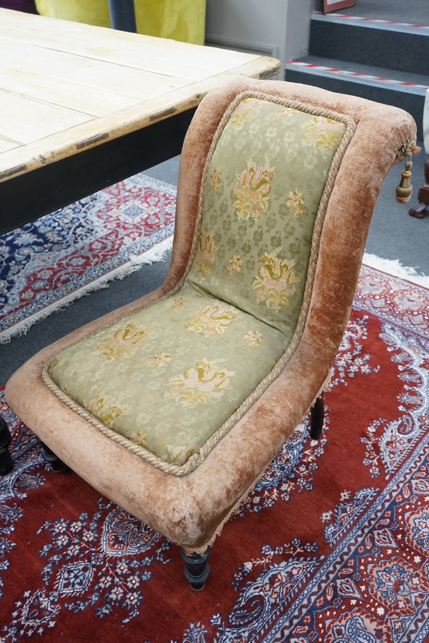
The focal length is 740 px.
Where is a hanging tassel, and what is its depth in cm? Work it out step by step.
Location: (406, 180)
Opposite edges: (400, 202), (414, 145)
Size in the image = √((414 - 400)² + (202 - 145)²) = 59 px
Real size ≈ 12.7 cm
Depth = focal length × real size / size in the image = 740 × 12.7 / 59 = 159.3 cm
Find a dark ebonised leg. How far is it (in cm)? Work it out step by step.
Location: (317, 418)
Opposite edges: (314, 439), (322, 393)
Size in the image = √((322 - 314)² + (439 - 393)²) = 47 px
Real size ≈ 12.3 cm
Depth = focal length × real size / size in the image = 740 × 12.3 / 47 = 193.7 cm
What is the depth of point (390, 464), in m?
1.908
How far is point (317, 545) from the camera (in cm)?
174.1
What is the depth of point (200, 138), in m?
1.711
